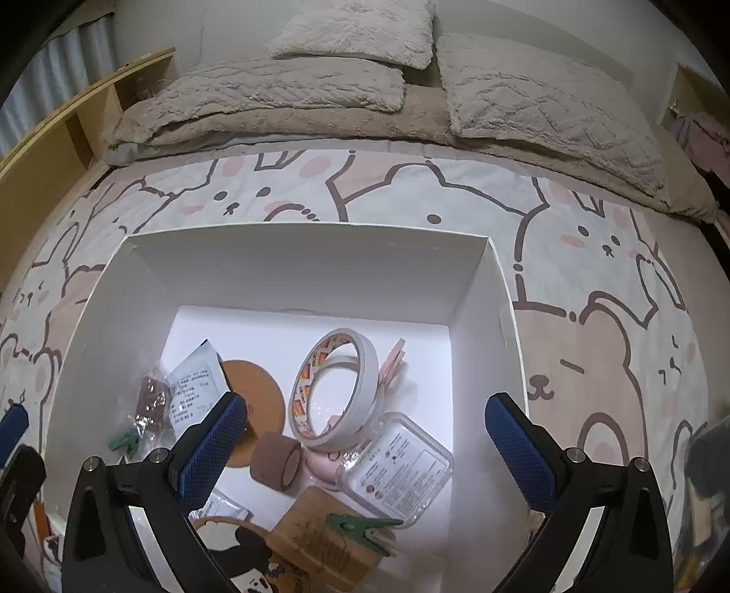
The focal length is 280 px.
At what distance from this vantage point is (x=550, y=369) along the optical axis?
0.25m

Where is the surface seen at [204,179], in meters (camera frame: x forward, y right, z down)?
(0.425, -0.310, -0.255)

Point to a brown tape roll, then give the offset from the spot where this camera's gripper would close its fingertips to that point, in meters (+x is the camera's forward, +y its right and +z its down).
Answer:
(276, 463), offset (0.039, -0.064, 0.067)

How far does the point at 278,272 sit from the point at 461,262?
0.459 feet

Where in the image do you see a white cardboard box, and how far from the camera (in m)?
(484,319), 0.177 m

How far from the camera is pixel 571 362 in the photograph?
0.810 ft

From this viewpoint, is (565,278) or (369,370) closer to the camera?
(369,370)

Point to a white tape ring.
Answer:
[338,388]

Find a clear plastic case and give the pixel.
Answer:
(397, 465)

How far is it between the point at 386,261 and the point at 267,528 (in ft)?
0.77

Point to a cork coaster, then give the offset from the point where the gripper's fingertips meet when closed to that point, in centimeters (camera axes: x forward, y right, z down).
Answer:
(256, 397), offset (9.3, -9.7, 3.5)

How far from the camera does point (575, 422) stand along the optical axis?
0.21 m

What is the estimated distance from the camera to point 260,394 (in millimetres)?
224

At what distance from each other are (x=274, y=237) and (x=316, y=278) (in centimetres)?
5.0

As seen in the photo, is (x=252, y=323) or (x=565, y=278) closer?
(x=252, y=323)

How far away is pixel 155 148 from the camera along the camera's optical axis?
47.1 centimetres

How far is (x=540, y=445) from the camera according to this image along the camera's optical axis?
0.07 m

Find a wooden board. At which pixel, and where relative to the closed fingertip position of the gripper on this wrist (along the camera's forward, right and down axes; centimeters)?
(320, 543), offset (2.0, -3.5, 12.7)

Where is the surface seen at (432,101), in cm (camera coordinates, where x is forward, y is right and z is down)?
(47.0, 14.0, -45.9)

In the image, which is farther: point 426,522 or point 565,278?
point 565,278

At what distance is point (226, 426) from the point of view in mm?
88

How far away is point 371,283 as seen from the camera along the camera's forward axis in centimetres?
22.0

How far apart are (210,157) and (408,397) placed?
59.9 cm
